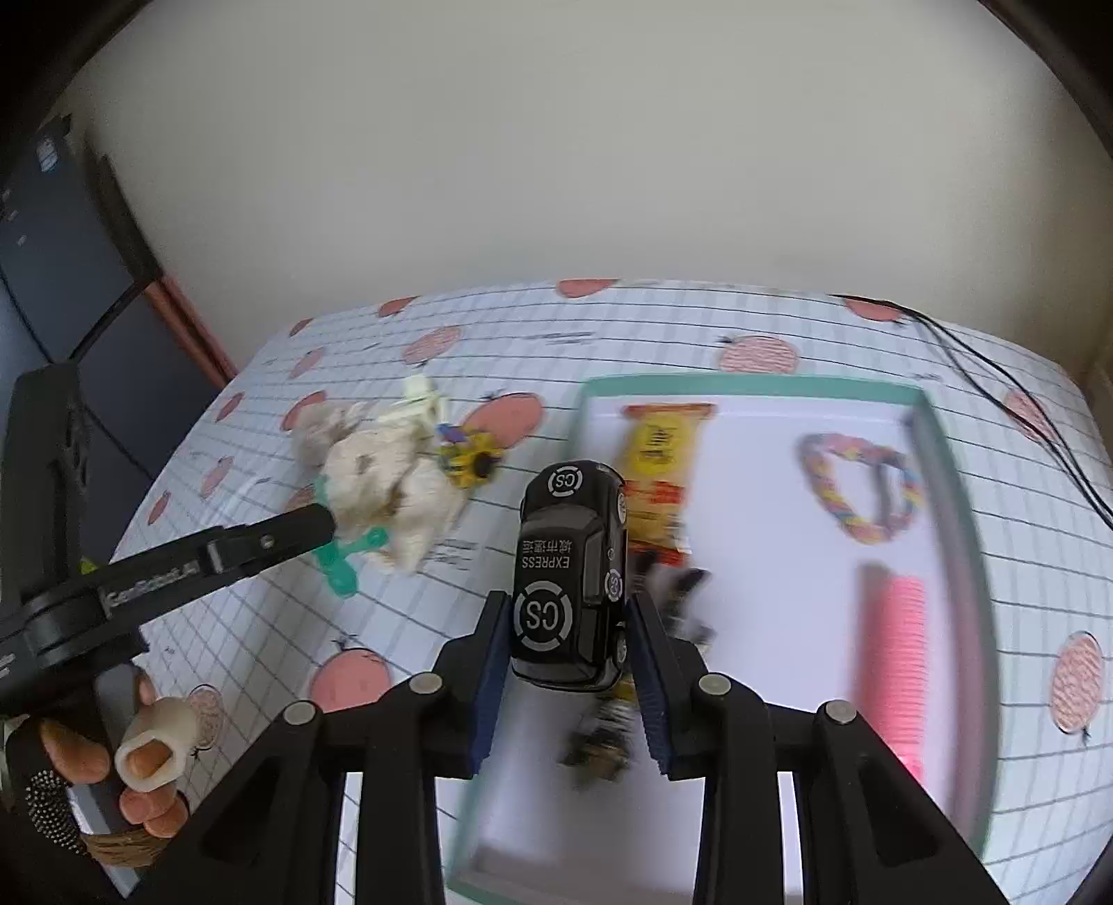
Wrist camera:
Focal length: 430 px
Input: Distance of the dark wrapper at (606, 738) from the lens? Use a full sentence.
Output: From the viewpoint of this photo, the dark wrapper at (606, 738) is 16 cm away.
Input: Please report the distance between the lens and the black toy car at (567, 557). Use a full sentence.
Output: The camera sees the black toy car at (567, 557) at a depth of 11 cm.
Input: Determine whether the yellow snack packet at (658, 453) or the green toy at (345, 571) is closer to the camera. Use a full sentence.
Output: From the camera's viewpoint, the closer of the yellow snack packet at (658, 453) and the green toy at (345, 571) is the green toy.
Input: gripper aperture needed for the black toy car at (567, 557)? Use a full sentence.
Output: Edge to edge, the black toy car at (567, 557) spans 3 cm.
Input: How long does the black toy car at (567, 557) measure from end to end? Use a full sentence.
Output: The actual length of the black toy car at (567, 557) is close to 7 cm.
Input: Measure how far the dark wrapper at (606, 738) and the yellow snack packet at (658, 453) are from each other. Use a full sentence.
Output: The real-world distance between the dark wrapper at (606, 738) and the yellow snack packet at (658, 453) is approximately 14 cm.
